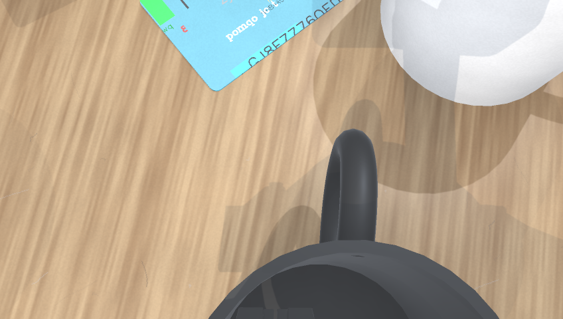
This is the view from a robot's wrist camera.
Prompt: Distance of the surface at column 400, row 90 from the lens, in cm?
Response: 21.1 cm from the camera.

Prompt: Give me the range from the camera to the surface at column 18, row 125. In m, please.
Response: The camera is 0.201 m from the surface at column 18, row 125.

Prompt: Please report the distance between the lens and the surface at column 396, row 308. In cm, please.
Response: Roughly 18.6 cm from the viewpoint.

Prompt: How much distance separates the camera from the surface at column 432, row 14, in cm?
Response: About 17.3 cm from the camera.

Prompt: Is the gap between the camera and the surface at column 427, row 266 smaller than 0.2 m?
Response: yes

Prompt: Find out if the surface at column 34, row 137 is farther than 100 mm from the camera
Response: yes

